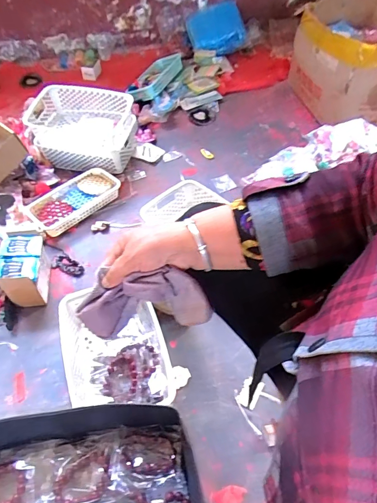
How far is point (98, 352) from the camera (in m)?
0.748
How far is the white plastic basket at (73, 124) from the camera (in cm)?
114.4
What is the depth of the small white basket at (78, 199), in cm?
109.4
